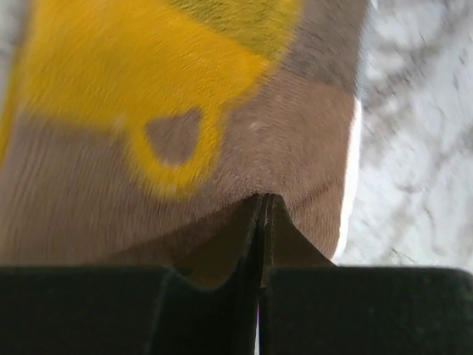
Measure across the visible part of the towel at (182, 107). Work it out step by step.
True size ≈ 14.0 cm
Edges: (4, 107), (359, 107)
Size in the image = 359 - 4 = 355 px
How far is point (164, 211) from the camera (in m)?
0.118
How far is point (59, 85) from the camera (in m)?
0.099
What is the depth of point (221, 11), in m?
0.124
